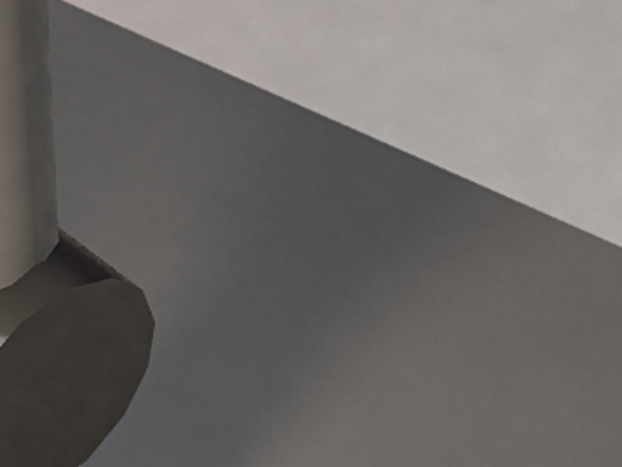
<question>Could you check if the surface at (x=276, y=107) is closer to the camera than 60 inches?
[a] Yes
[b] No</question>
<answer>[a]</answer>
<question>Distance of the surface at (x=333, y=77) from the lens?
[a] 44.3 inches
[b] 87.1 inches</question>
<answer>[b]</answer>
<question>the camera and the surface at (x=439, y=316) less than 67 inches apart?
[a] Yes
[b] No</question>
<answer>[a]</answer>
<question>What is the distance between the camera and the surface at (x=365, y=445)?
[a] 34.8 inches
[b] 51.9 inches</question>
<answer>[a]</answer>
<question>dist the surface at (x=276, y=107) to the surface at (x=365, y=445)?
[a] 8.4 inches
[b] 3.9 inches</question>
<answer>[a]</answer>
